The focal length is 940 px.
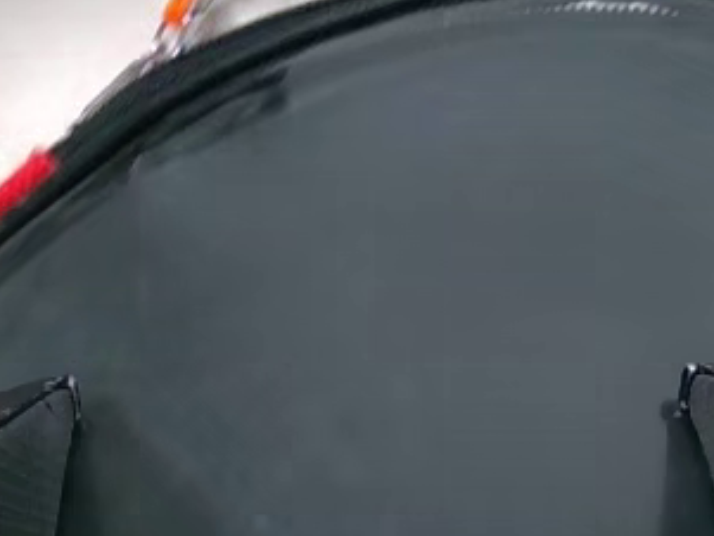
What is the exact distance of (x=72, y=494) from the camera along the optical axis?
0.10m

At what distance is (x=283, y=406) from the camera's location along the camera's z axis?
109 mm

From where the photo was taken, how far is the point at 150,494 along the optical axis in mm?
102

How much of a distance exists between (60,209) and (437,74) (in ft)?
0.19

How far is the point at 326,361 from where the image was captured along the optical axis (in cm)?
11.3

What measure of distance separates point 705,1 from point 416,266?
6.8cm

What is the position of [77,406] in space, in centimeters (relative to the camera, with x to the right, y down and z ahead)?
(-3.1, 1.5, 10.1)

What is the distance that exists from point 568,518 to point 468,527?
0.01 metres

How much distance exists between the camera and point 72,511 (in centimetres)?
10.0

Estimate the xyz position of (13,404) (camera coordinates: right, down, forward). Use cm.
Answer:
(-3.2, 1.3, 8.4)

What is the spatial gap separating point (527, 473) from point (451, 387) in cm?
1.3

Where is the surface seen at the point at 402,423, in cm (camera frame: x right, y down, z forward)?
(0.5, 1.8, 10.8)

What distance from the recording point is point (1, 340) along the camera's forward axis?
11.1cm

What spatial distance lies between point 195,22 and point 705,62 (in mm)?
84

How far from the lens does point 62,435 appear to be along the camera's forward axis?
9.3 centimetres

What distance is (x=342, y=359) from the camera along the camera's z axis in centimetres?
11.3

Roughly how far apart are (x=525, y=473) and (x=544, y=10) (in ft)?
0.25

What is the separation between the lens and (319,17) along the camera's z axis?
0.458ft
